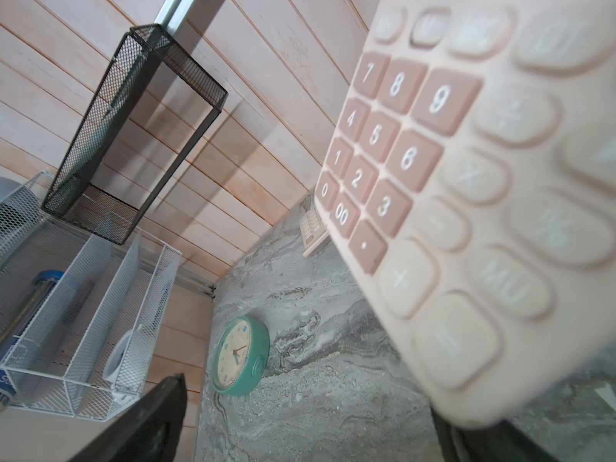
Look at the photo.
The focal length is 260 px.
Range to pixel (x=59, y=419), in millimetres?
Somewhere near 394mm.
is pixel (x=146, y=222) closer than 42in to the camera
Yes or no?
yes
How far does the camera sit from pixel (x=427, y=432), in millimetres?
238mm, roughly.
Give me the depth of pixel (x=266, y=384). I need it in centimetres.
I'd estimate 41.2cm.
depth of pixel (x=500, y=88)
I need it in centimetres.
It's 6.4cm away.
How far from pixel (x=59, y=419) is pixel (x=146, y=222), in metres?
0.376m
